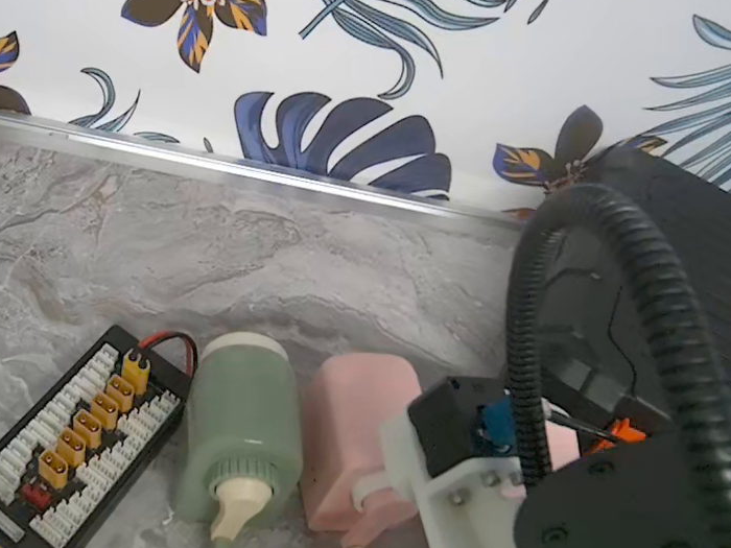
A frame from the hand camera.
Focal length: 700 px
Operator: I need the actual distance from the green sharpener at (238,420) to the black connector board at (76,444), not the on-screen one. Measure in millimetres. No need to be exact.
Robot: 98 millimetres
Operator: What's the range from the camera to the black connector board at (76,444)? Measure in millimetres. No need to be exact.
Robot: 355 millimetres
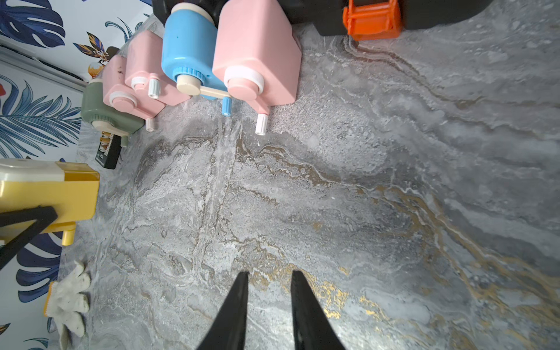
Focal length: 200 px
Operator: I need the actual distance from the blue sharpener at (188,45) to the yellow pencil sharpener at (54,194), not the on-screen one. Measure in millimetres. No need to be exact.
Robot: 228 millimetres
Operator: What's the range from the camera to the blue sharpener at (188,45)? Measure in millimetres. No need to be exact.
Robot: 204 millimetres
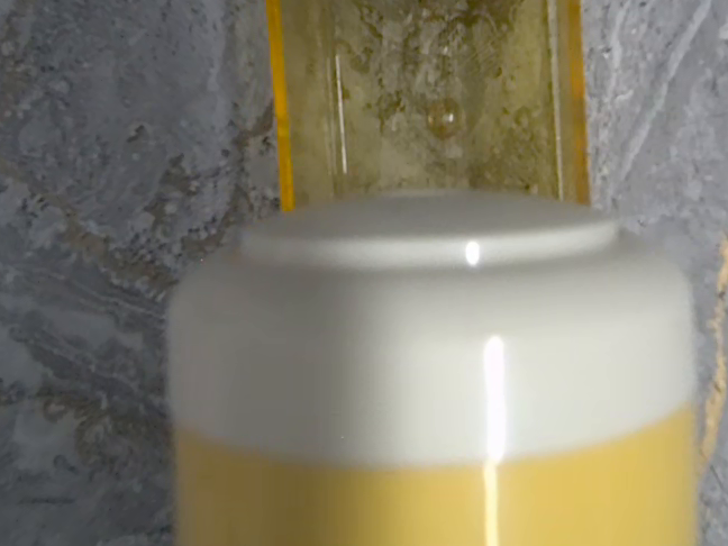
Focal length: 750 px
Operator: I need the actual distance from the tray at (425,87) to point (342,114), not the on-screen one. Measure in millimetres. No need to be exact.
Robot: 15 millimetres
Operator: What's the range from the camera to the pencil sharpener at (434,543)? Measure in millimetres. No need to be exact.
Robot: 63 millimetres
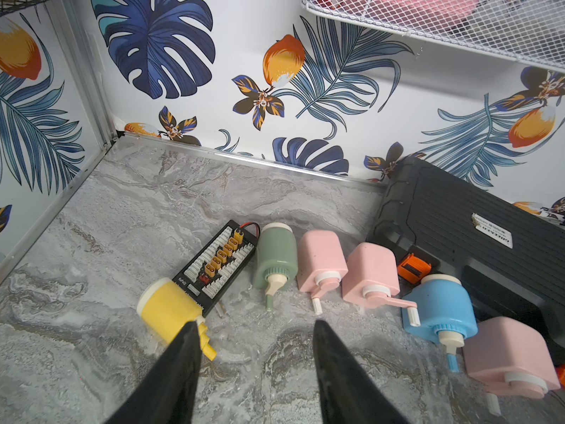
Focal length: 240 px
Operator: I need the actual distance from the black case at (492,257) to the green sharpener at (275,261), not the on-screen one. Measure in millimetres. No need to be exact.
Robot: 362 millimetres
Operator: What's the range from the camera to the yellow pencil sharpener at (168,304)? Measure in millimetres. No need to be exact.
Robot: 250 millimetres
